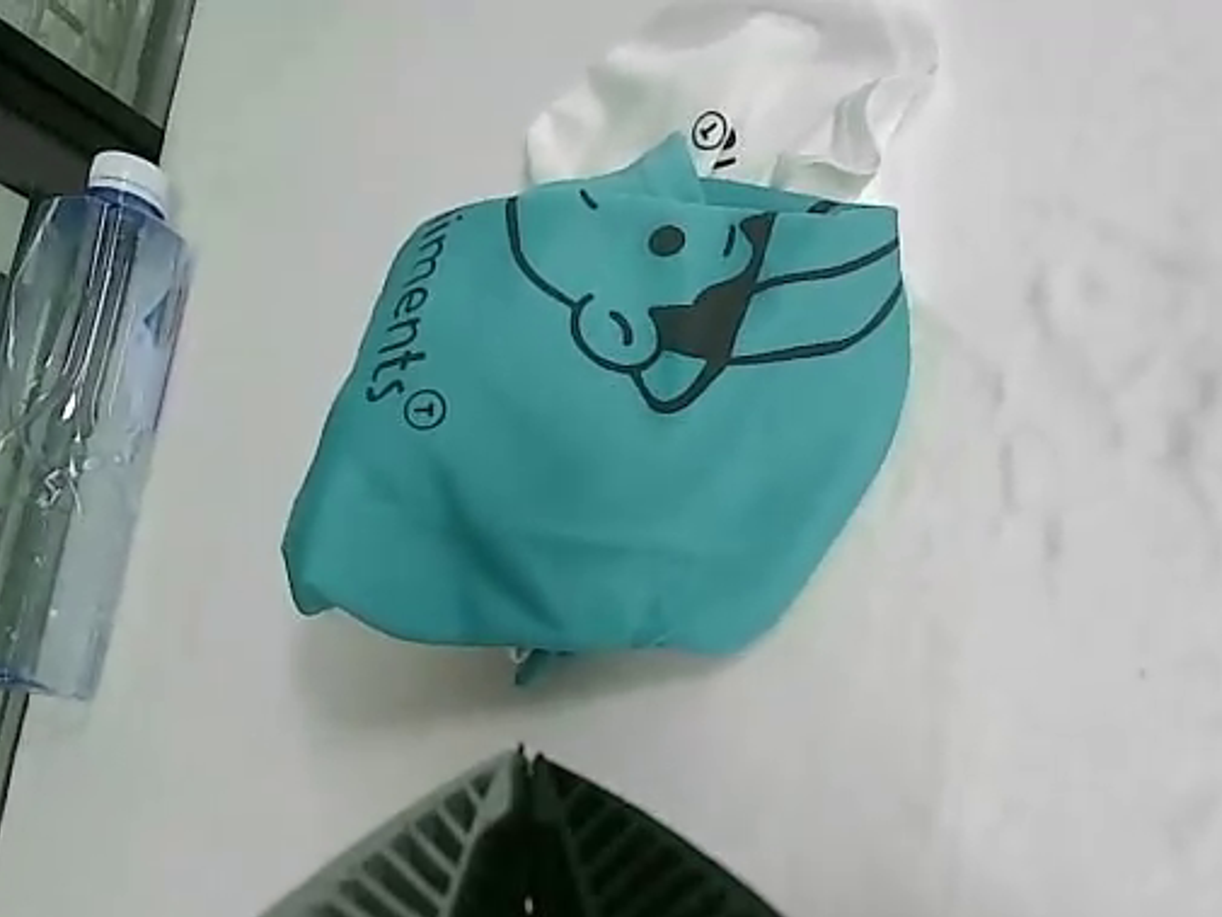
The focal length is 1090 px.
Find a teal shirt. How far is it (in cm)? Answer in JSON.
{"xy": [615, 463], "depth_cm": 29.5}
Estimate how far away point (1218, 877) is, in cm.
23.3
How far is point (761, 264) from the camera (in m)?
0.295
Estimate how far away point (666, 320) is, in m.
0.300
